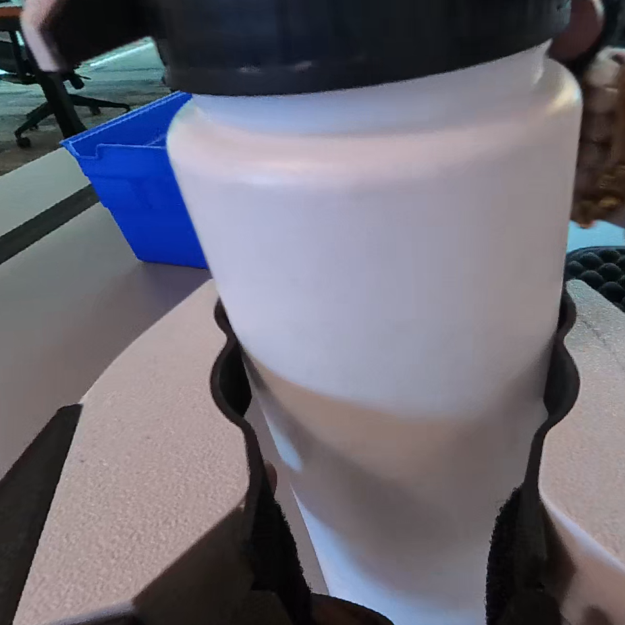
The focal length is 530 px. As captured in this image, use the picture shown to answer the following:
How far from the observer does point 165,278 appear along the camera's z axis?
440 millimetres

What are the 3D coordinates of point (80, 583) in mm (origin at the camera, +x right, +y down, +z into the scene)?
(-26, 32, 67)

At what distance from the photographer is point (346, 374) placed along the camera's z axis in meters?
0.090

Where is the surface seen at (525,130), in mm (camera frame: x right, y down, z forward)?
(30, -25, 69)

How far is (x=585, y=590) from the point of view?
6.1 centimetres

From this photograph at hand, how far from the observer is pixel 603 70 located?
0.189m

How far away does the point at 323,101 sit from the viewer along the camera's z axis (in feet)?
0.226

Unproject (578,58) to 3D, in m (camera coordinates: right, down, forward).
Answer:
(0.068, -0.064, 0.124)

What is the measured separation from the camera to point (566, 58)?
11.8 centimetres

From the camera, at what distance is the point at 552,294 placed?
3.56 inches

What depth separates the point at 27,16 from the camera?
0.078 metres

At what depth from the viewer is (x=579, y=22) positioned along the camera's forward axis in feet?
0.363
